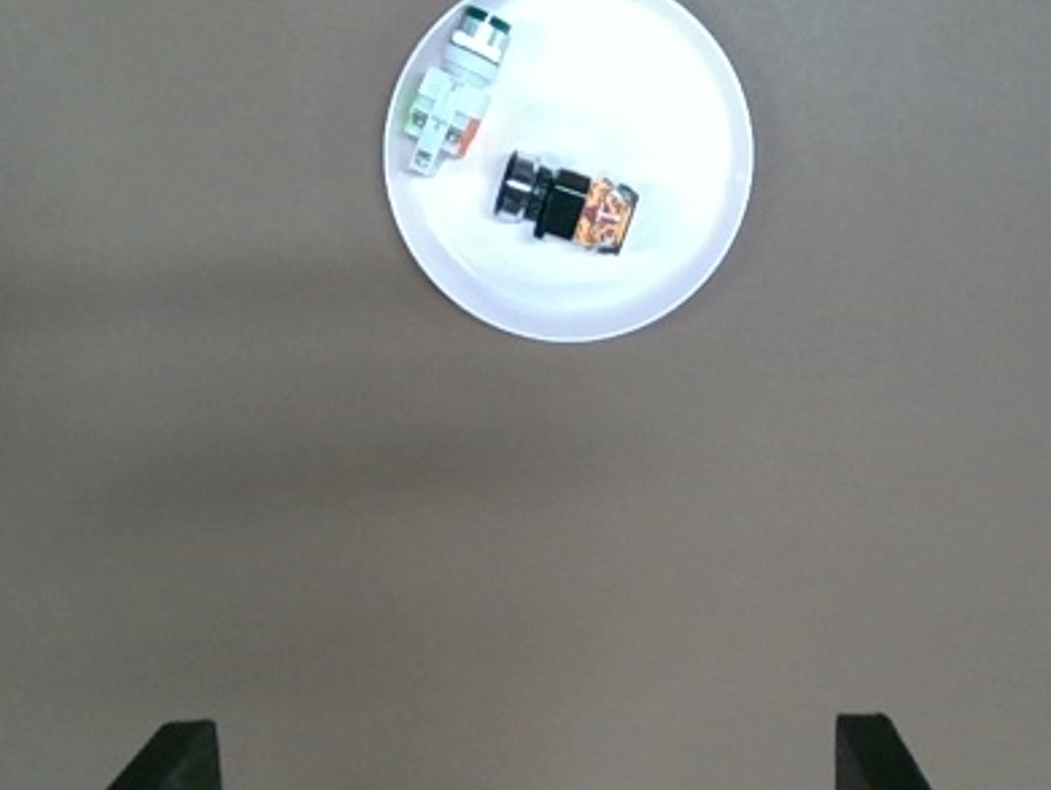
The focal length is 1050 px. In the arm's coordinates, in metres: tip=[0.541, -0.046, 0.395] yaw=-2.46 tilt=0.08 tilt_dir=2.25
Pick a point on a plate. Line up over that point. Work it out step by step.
Plate: at (618, 90)
Going straight down, the gripper lands at: (567, 329)
Offset right in the picture ≈ 0.029 m
Offset up in the picture ≈ 0.121 m
Picture right, in the arm's axes = (cos(yaw), sin(yaw)) = (cos(-2.46), sin(-2.46)) = (-0.777, -0.630)
Picture up, in the arm's axes = (-sin(yaw), cos(yaw)) = (0.630, -0.777)
Move = offset right × picture right + offset up × picture up = 0.029 × (-0.777, -0.630) + 0.121 × (0.630, -0.777) = (0.054, -0.112) m
Target = tip + move = (0.541, -0.046) + (0.054, -0.112) = (0.595, -0.158) m
Length of the move = √(0.054² + (-0.112)²) = 0.124 m
Lined up to begin with (within 0.02 m)? 0.124 ≥ 0.02, so no
